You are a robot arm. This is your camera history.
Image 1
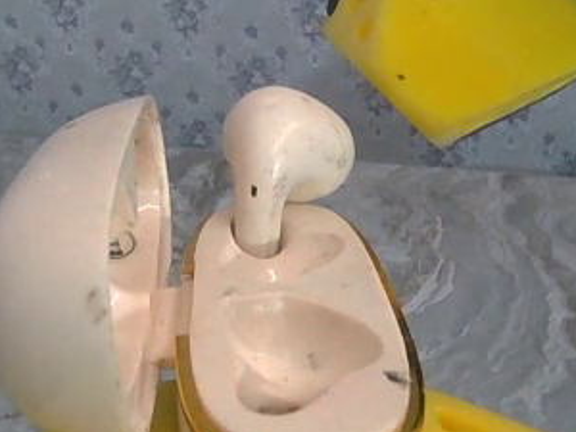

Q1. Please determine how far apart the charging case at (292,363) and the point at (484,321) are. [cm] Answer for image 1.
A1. approximately 37.9 centimetres

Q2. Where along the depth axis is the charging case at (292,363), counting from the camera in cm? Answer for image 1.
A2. approximately 7.8 centimetres

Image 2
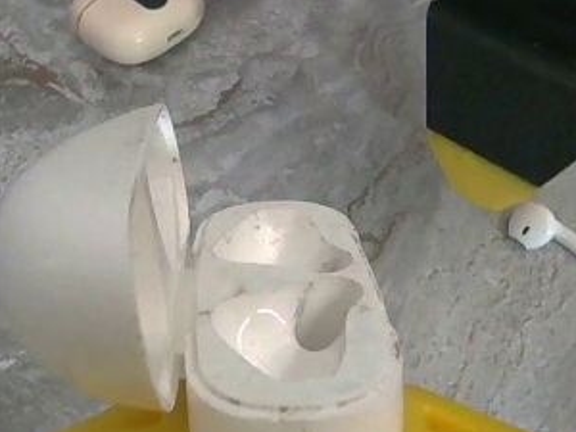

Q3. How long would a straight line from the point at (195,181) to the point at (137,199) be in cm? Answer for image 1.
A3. approximately 48.4 centimetres

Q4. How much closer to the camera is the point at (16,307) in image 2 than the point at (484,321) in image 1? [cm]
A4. 37.2 centimetres

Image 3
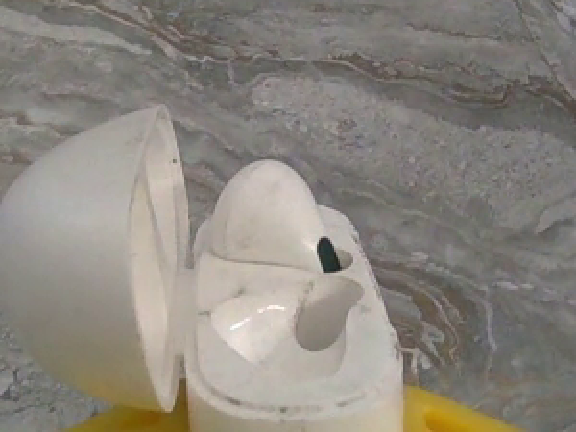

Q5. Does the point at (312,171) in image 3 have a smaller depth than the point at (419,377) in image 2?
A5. no

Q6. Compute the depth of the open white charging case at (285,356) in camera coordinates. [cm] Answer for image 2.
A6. approximately 6.9 centimetres

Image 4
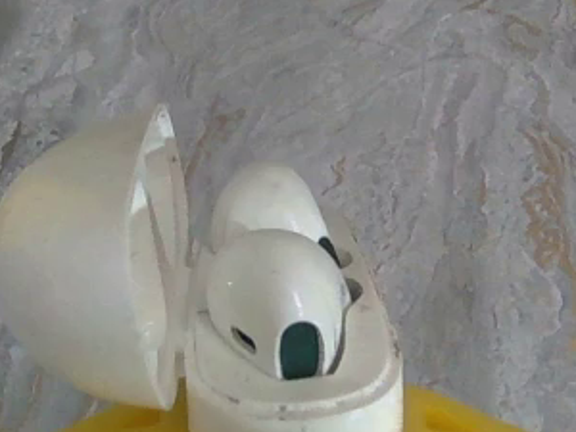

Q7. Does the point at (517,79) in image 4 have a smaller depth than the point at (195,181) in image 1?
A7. yes

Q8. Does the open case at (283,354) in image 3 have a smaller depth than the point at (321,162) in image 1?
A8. yes

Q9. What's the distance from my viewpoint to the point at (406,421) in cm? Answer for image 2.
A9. approximately 7.7 centimetres

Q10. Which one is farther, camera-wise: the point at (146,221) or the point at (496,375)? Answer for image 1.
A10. the point at (496,375)

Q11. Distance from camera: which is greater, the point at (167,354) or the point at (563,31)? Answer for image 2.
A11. the point at (563,31)

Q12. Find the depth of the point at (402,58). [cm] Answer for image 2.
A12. approximately 33.2 centimetres

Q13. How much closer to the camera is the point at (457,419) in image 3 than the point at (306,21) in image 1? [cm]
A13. 54.9 centimetres

